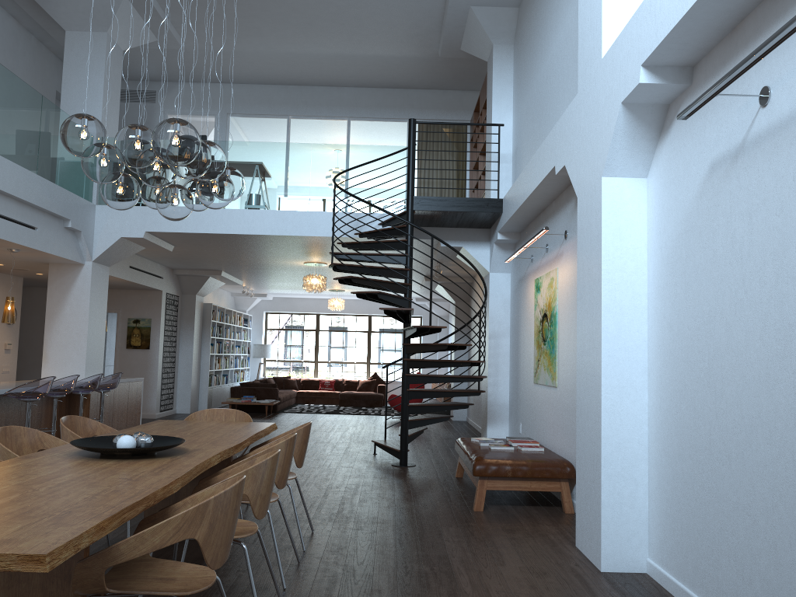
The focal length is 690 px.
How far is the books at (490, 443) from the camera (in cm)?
701.4
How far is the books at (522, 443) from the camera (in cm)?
705.7
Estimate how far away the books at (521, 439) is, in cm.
737.5
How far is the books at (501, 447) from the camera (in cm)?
675.0
